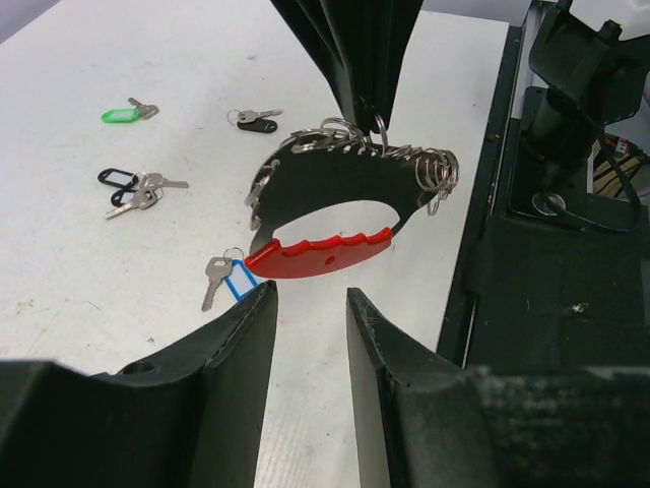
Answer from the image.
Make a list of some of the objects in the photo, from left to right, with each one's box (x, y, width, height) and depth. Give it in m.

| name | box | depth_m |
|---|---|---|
| key with green tag | [102, 98, 57, 25] | 0.481 |
| key with black tag | [237, 118, 41, 15] | 0.461 |

